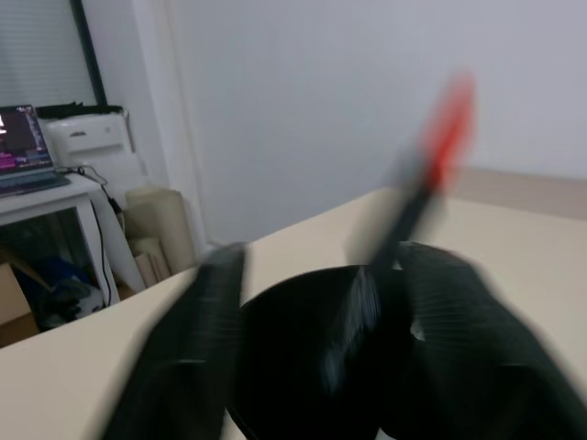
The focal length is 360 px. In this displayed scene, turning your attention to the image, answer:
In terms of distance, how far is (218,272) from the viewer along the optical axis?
0.086 metres

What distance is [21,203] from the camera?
3.038 ft

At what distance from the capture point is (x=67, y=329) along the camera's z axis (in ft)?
1.028

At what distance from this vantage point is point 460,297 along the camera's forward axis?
73mm

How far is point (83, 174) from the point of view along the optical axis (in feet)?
3.948

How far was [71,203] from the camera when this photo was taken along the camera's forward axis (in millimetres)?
1001

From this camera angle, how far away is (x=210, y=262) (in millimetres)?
90

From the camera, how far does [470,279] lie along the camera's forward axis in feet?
0.253

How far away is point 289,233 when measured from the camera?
463 millimetres
